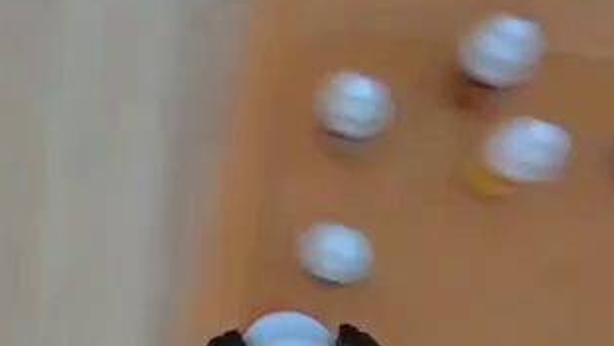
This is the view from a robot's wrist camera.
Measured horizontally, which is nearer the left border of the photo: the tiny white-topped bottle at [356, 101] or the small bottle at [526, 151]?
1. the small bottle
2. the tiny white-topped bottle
2.

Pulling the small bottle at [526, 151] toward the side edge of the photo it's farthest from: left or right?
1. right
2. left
2.

